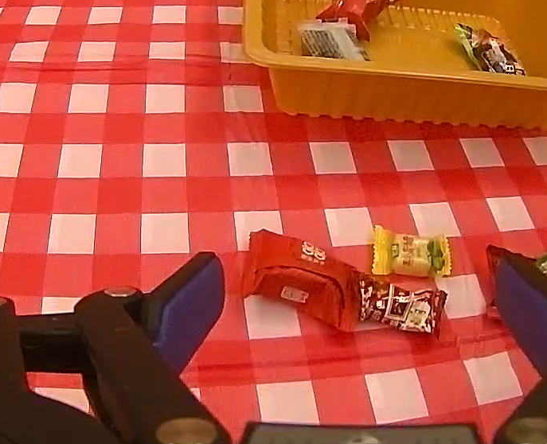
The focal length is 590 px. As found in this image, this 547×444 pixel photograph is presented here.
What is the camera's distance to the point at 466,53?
1.553 feet

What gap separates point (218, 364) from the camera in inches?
11.58

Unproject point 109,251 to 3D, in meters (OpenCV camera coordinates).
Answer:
(-0.093, 0.019, 0.329)

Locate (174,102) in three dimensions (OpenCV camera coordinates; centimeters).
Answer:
(-7.0, -8.1, 40.4)

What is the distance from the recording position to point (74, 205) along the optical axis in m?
0.34

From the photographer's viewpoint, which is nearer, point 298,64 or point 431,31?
point 298,64

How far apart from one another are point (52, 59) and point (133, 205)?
0.15m

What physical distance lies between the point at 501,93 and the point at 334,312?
0.639 feet

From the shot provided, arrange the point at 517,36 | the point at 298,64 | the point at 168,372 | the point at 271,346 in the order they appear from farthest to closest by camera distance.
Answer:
1. the point at 517,36
2. the point at 298,64
3. the point at 271,346
4. the point at 168,372

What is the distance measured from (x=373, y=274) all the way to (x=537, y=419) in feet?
0.89

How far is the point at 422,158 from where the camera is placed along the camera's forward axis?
0.39 m

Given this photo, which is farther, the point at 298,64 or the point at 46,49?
the point at 46,49

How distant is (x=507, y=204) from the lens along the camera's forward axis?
0.38m

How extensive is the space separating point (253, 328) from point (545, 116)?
266mm

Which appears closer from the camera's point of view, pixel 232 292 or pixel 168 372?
pixel 168 372

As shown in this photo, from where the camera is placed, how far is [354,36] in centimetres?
43.9

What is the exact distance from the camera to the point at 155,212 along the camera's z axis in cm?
34.8

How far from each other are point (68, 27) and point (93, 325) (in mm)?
413

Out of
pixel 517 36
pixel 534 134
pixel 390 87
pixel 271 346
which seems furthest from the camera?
pixel 517 36

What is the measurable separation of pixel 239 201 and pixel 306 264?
0.07m

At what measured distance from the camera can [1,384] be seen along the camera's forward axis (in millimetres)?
72

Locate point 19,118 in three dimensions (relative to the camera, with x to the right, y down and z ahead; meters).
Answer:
(-0.177, -0.064, 0.380)

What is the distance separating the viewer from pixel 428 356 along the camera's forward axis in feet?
1.00
